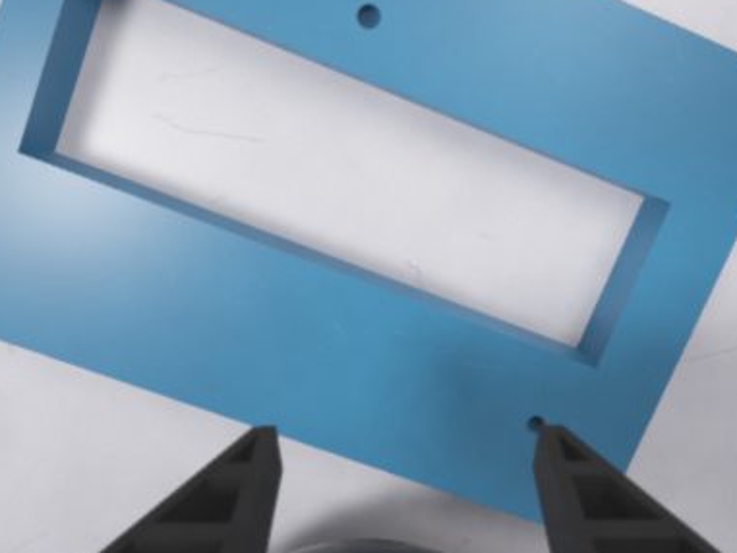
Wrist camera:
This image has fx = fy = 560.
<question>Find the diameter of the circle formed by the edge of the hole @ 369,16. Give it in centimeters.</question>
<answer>0.6</answer>
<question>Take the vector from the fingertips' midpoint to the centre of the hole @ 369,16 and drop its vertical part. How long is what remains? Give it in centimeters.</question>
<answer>8.6</answer>
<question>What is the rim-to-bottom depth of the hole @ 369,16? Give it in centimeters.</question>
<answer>0.7</answer>
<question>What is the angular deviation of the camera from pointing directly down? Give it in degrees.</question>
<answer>13</answer>
